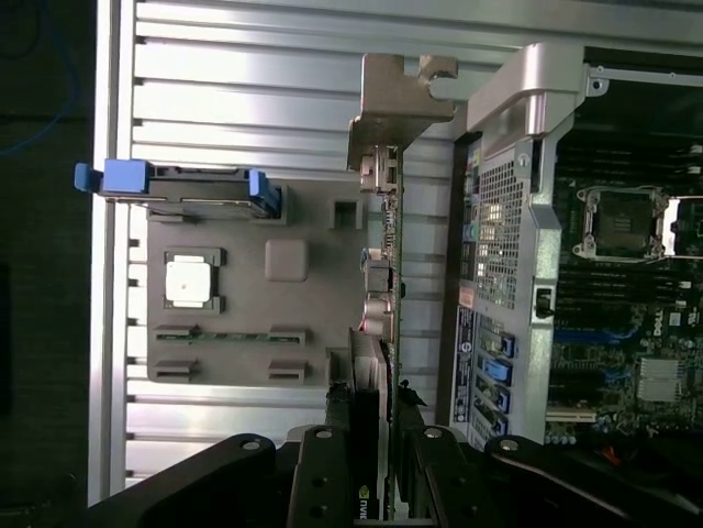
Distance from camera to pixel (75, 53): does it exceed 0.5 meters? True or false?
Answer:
true
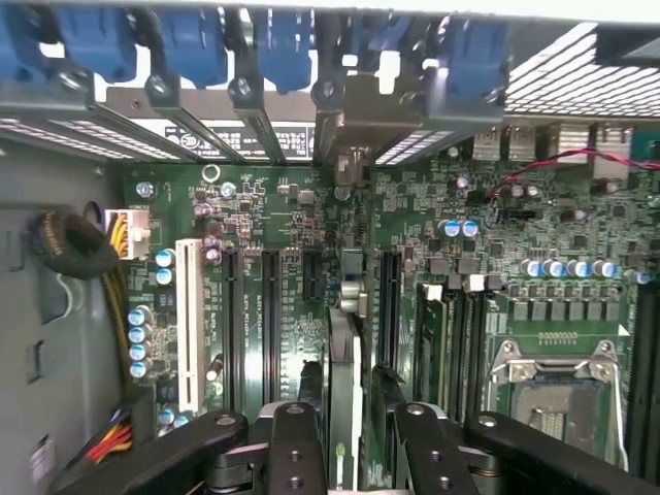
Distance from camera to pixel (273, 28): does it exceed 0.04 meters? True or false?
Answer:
true
